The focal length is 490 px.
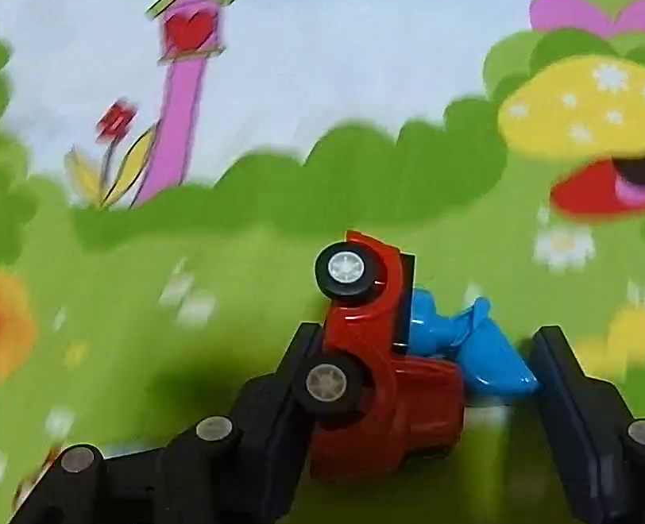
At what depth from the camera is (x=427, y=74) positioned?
18.0cm

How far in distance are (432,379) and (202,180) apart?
113mm

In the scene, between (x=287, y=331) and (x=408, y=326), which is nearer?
(x=408, y=326)

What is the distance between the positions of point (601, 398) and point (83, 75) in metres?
0.221

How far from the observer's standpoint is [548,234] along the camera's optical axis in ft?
0.456

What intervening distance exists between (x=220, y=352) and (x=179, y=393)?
0.017m

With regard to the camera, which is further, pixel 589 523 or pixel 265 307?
pixel 265 307

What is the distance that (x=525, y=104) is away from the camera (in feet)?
0.555

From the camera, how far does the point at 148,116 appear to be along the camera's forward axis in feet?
0.604

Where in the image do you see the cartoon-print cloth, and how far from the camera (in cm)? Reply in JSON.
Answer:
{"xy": [357, 41], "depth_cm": 18.6}

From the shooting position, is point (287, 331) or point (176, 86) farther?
point (176, 86)

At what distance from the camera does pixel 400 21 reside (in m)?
0.186

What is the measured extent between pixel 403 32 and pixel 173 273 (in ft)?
0.429

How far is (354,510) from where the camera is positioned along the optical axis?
0.107 m

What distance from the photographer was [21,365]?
141 mm

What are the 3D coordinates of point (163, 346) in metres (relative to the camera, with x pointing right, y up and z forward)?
(-0.047, -0.025, 0.137)

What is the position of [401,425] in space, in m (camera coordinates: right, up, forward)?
(0.014, -0.032, 0.091)

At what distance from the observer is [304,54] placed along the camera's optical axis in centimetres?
18.6
